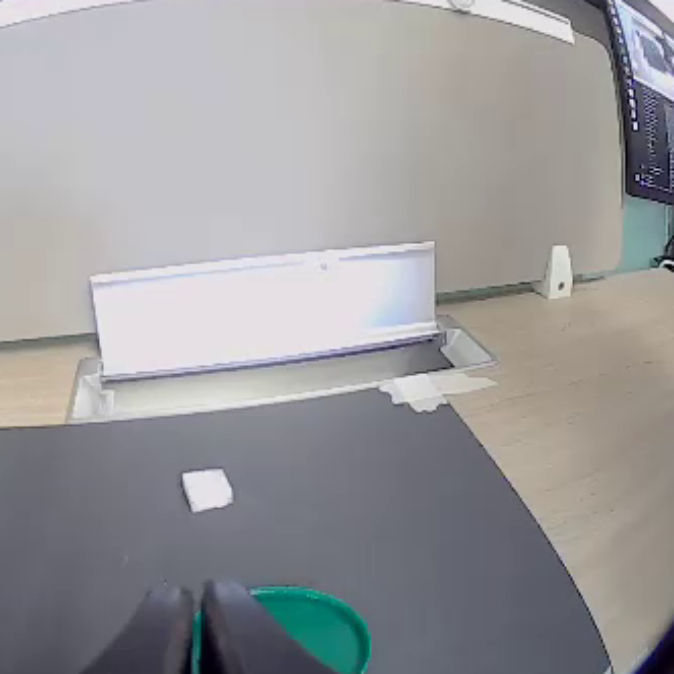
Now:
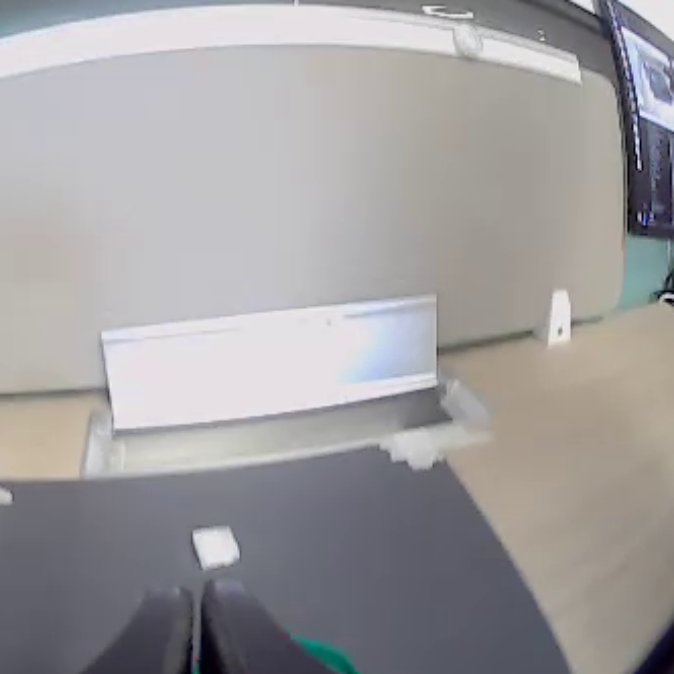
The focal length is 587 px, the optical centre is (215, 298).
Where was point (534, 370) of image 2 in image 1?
[537, 323]
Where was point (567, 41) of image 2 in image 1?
[560, 6]
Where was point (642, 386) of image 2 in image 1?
[646, 344]
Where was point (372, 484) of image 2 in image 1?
[373, 425]
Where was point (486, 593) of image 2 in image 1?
[501, 542]
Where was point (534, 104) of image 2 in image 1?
[527, 60]
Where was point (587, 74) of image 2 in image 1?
[580, 36]
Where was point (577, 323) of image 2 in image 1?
[578, 280]
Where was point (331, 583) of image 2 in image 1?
[334, 529]
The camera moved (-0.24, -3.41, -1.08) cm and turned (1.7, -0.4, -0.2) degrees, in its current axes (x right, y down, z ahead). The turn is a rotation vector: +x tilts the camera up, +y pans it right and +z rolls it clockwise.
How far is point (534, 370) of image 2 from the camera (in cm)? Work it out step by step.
Match in image 1: (537, 323)
Lens distortion: too large to triangulate
Estimated depth ≈ 50.2 cm
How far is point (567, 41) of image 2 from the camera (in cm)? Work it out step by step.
Match in image 1: (560, 6)
Lens distortion: too large to triangulate
Estimated depth ≈ 47.6 cm
